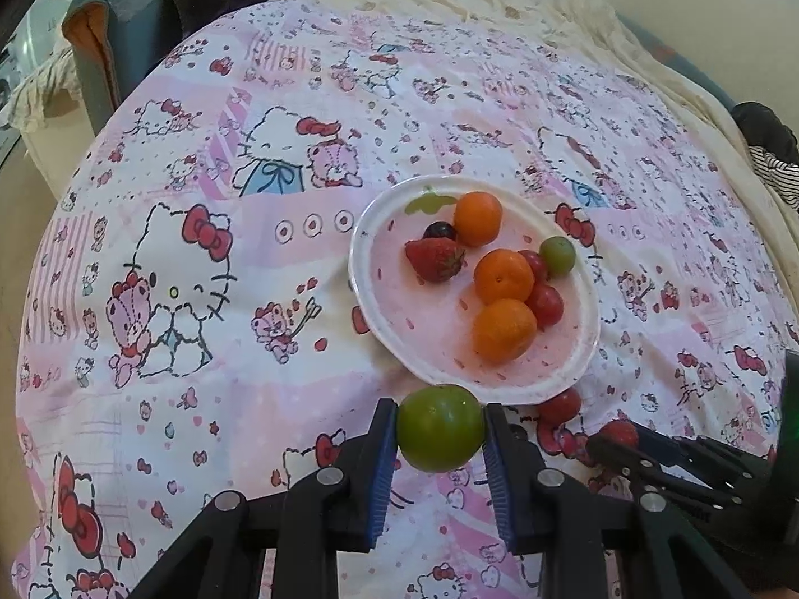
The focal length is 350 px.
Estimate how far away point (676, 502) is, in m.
0.123
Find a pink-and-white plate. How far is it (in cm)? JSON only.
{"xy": [436, 328], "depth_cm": 23.7}
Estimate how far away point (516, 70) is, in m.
0.450
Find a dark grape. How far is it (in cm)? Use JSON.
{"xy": [439, 229], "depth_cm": 25.8}
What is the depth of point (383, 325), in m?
0.202
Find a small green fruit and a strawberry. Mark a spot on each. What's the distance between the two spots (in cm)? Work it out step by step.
Small green fruit: at (557, 254), depth: about 26.6 cm
Strawberry: at (437, 260), depth: about 23.4 cm
Gap across the image: about 9.9 cm
Depth gap = 26.6 - 23.4 = 3.2 cm
Straight-line distance = sqrt(gap across the image^2 + depth gap^2) = sqrt(9.9^2 + 3.2^2) = 10.4 cm
